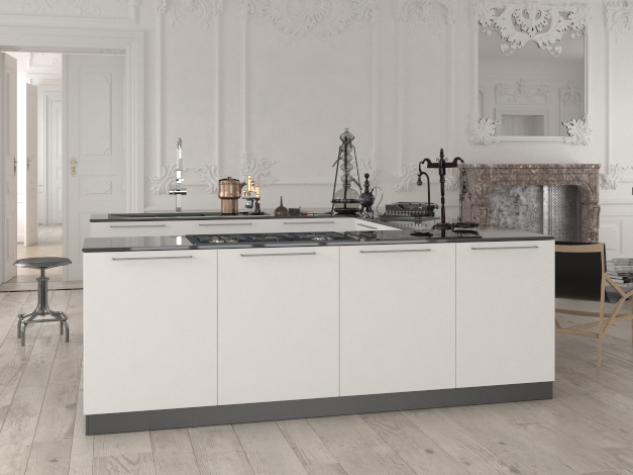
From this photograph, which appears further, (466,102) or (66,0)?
(466,102)

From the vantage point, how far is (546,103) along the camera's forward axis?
10130mm

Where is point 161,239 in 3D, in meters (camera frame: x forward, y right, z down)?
(4.74, -0.82, 0.00)

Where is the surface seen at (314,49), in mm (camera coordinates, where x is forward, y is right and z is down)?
(9459, -23, -2020)

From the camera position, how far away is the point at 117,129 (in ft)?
31.6

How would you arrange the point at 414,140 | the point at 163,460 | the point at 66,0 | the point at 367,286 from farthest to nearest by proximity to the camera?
the point at 414,140
the point at 66,0
the point at 367,286
the point at 163,460

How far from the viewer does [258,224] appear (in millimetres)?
6513

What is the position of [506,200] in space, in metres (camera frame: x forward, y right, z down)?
(10.23, 2.19, -0.42)

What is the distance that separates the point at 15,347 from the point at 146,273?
8.04 ft

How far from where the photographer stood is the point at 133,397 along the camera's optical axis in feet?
14.4

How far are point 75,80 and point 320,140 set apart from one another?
2.68 m

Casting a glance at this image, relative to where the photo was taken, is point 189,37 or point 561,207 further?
point 561,207

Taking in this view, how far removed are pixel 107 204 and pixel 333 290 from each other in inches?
222

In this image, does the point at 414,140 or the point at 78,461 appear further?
the point at 414,140

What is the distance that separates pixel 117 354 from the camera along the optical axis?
434 cm

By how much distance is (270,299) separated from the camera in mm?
4492

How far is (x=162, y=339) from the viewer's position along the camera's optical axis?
4.38 metres

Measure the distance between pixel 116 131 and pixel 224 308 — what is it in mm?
5648

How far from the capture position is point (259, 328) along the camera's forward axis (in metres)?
4.49

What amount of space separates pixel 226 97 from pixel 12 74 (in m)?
2.38

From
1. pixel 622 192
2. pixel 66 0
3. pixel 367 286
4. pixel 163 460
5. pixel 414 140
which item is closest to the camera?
pixel 163 460

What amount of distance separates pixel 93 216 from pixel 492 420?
3.36 meters

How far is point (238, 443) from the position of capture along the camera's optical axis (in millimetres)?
4222
